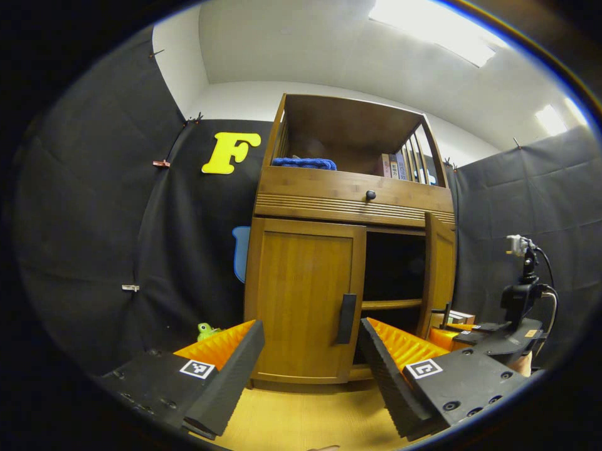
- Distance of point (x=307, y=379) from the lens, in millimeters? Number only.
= 399
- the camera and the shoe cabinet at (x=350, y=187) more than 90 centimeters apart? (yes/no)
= no
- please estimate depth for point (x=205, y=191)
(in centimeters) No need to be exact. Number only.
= 94
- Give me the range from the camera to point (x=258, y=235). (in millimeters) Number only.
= 474
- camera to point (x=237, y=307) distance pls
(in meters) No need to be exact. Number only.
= 0.85
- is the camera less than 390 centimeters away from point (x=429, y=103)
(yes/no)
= yes
